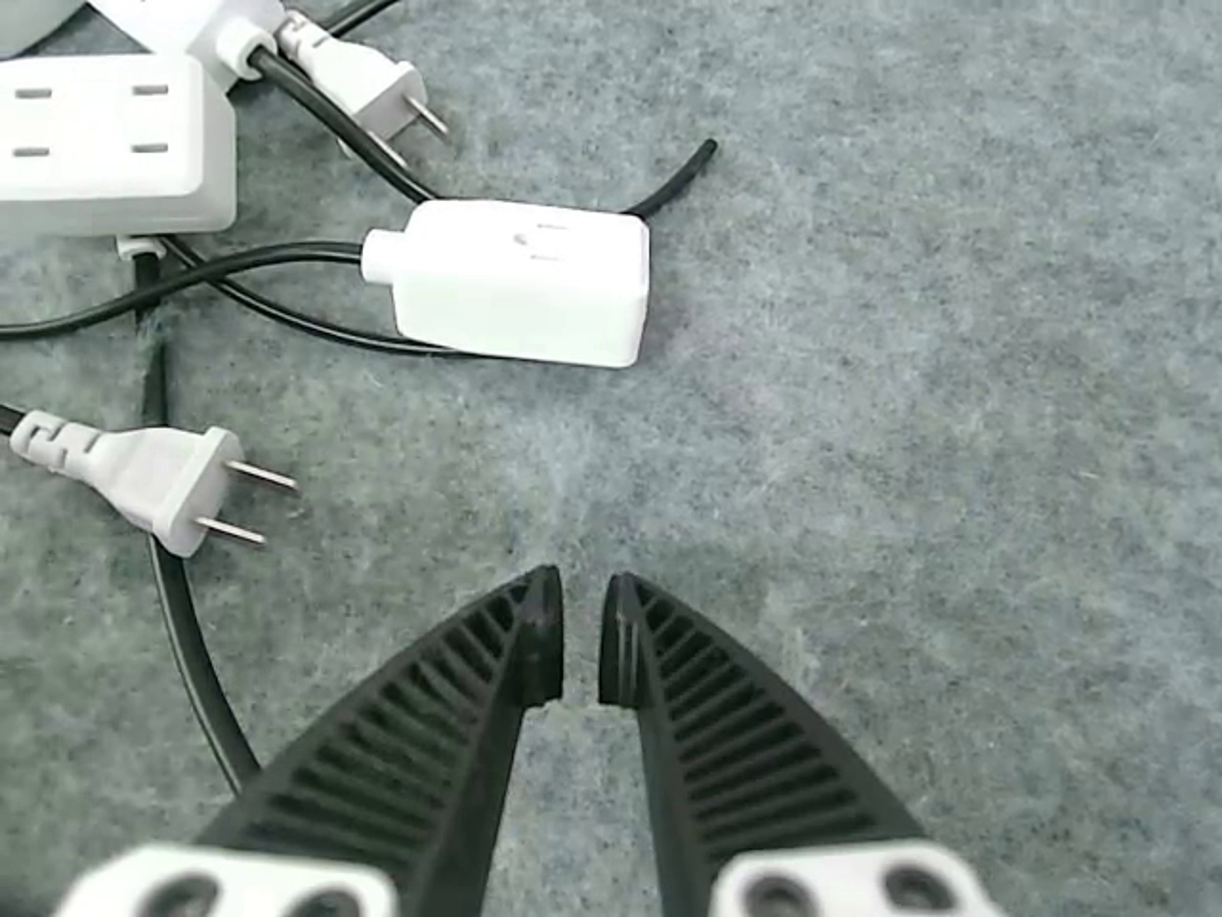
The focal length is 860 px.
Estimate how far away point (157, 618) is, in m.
0.167
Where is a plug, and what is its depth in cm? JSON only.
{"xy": [379, 90], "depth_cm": 19.7}
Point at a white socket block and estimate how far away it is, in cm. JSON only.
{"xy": [117, 144], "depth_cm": 16.5}
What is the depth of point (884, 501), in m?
0.179
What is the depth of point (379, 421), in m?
0.183
